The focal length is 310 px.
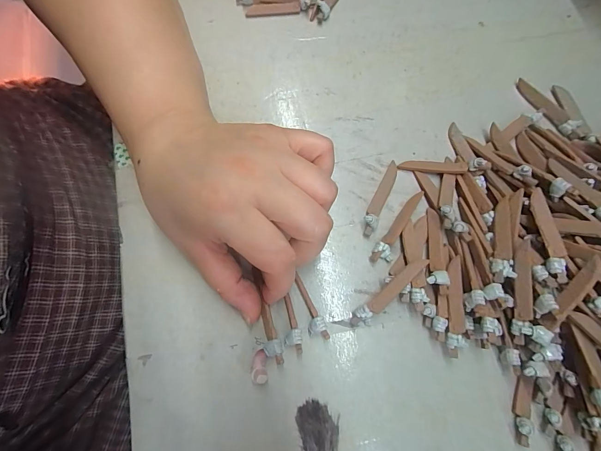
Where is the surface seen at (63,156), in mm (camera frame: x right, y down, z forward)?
(-225, -65, 296)

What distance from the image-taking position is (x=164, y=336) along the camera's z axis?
7.63 inches

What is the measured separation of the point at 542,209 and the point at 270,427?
207 mm

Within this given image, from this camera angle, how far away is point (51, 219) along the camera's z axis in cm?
26.1

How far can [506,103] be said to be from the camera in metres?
0.240

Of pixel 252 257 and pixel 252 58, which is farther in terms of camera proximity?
pixel 252 58

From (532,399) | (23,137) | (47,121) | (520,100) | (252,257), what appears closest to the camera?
(252,257)

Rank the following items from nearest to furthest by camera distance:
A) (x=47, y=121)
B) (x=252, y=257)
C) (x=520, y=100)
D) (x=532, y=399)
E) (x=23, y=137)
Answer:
(x=252, y=257) < (x=532, y=399) < (x=520, y=100) < (x=23, y=137) < (x=47, y=121)

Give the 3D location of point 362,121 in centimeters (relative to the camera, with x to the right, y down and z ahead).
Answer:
(4.7, -7.8, 23.6)

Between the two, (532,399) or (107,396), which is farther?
(107,396)

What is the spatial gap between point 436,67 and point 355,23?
77 millimetres

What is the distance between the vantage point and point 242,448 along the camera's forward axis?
7.02 inches

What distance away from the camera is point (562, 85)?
241 mm

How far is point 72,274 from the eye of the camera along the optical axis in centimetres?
26.6

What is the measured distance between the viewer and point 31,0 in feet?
0.639

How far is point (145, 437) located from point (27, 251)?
168 mm

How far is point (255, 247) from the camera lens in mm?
151

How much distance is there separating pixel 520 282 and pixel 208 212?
0.179m

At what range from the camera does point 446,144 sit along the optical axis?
231 mm

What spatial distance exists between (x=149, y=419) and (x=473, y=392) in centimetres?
19.1

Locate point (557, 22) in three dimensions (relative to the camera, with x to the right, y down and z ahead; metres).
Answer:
(0.213, -0.168, 0.260)

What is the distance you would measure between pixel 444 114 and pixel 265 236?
0.178 m
